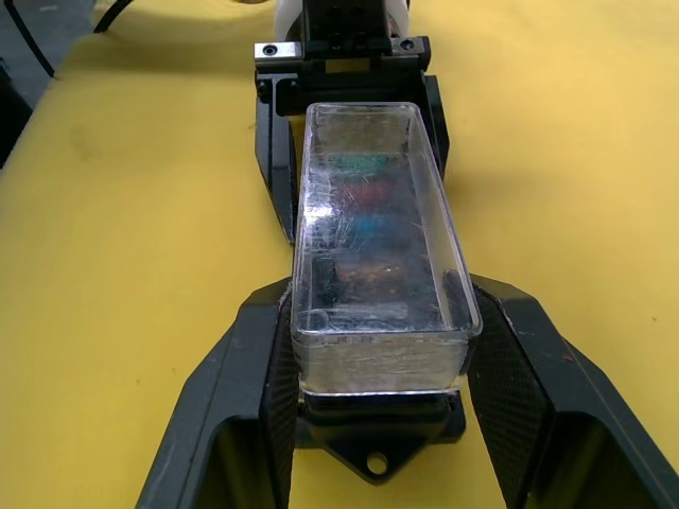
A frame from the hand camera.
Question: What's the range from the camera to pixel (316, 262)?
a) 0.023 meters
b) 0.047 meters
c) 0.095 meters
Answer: c

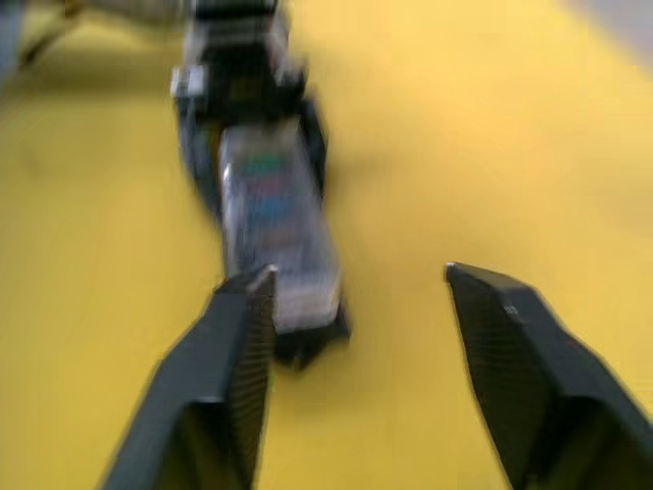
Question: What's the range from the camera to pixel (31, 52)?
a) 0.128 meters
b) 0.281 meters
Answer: b

